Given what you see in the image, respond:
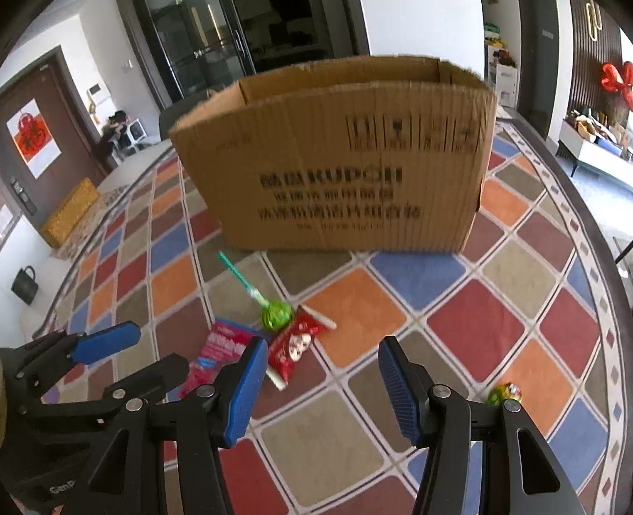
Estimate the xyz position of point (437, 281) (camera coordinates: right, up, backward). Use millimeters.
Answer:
(103, -20, -199)

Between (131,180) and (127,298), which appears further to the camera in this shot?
(131,180)

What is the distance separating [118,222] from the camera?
1.428 ft

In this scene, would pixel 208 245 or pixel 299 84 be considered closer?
pixel 299 84

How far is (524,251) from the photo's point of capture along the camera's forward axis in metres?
0.195

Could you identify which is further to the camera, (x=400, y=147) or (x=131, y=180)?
(x=131, y=180)

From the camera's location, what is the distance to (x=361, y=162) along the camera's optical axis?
0.513 ft

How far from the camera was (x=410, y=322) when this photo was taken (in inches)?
7.20

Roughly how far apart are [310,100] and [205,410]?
0.501 ft

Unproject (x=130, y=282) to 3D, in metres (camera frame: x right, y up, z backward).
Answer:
(-0.263, -0.031, -0.292)

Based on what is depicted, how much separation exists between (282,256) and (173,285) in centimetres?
13.9

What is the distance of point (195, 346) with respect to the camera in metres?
0.210

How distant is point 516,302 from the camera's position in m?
0.167

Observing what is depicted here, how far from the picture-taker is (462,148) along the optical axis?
5.05 inches

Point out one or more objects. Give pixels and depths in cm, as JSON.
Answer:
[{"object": "green lollipop", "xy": [277, 315], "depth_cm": 18.7}, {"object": "larger red-and-blue snack bag", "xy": [222, 350], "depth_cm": 18.4}, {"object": "small green-and-yellow candy", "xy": [504, 394], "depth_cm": 11.1}, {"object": "open cardboard box", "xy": [344, 161], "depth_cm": 15.8}, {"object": "small red snack packet", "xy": [293, 345], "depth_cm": 17.3}]

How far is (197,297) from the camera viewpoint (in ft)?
0.806

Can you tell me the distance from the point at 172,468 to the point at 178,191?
0.443 meters

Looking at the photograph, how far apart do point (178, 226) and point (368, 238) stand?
28.1 cm
